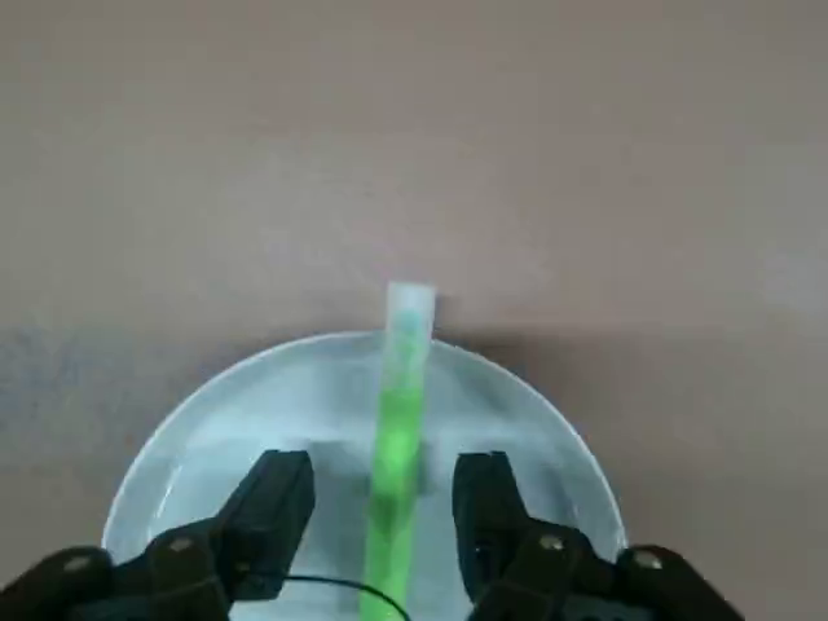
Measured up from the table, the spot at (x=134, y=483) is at 1.8 centimeters.
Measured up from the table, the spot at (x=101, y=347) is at 0.0 centimeters.
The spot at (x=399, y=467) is 1.8 centimeters above the table.
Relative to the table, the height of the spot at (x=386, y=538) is 1.6 centimeters.
